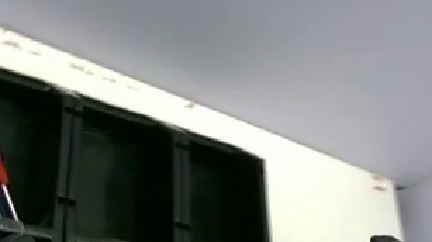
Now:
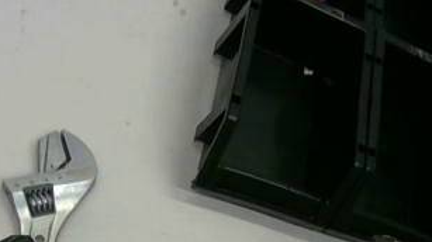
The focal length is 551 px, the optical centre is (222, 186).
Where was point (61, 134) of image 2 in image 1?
out of view
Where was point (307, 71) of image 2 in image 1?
out of view
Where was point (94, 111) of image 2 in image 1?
out of view
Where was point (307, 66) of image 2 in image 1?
out of view
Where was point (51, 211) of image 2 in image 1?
out of view
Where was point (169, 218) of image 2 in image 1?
out of view
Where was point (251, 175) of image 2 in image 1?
out of view
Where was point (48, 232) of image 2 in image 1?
out of view
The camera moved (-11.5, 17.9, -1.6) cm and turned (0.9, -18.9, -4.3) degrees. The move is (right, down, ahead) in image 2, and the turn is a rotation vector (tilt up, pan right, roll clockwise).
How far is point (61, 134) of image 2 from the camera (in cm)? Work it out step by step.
Same point in image 1: out of view, so can't triangulate
Depth by eye ≈ 40.7 cm
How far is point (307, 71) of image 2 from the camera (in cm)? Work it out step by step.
Same point in image 1: out of view, so can't triangulate
Depth by eye ≈ 53.5 cm
